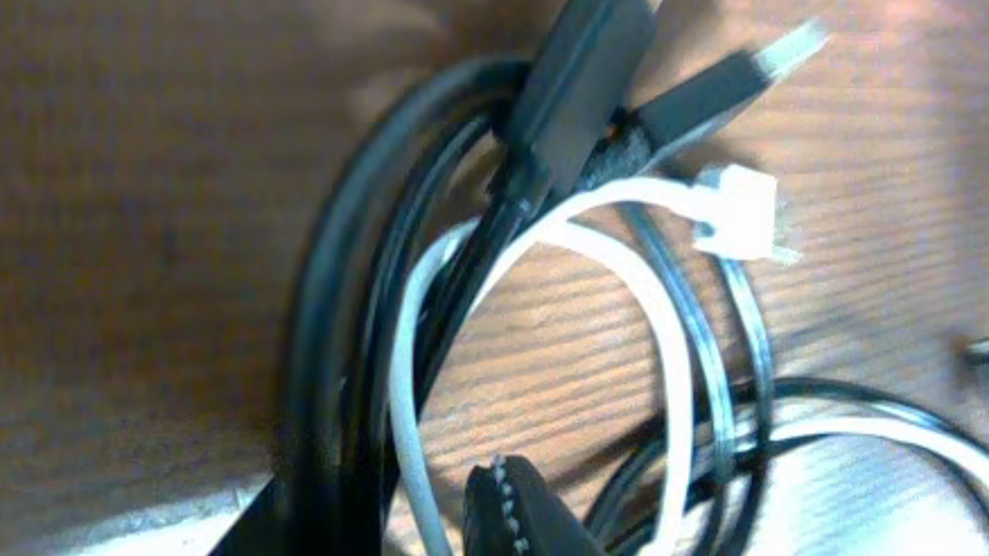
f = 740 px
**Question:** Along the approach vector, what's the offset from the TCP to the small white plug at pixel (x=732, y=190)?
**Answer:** roughly 5.6 centimeters

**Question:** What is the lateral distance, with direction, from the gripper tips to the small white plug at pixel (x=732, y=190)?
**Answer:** right 6.1 centimeters

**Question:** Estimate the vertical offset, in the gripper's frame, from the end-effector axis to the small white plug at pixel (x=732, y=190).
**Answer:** up 2.1 centimeters

